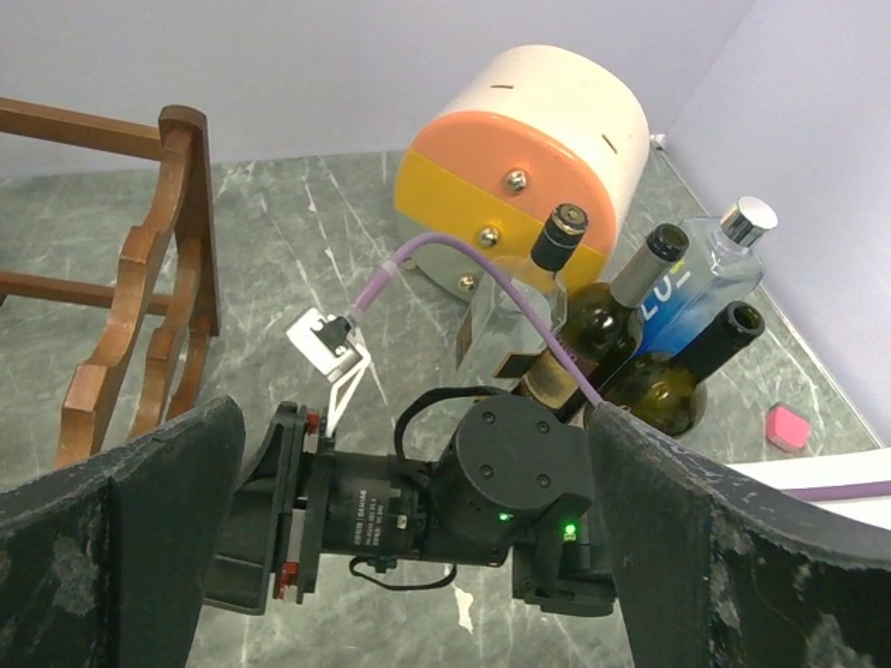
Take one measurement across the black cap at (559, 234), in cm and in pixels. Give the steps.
Real size ≈ 5.3 cm
Opposite edges: (540, 267), (578, 206)
Apparent size = sqrt((578 - 540)^2 + (267 - 206)^2) = 72 px
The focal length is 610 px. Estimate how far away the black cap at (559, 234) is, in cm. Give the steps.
Depth = focal length * real size / apparent size = 610 * 5.3 / 72 = 44.9 cm
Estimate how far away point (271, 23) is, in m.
0.650
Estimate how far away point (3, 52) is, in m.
0.579
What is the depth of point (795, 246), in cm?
88.7
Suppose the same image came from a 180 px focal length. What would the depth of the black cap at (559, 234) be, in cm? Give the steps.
Depth = focal length * real size / apparent size = 180 * 5.3 / 72 = 13.2 cm
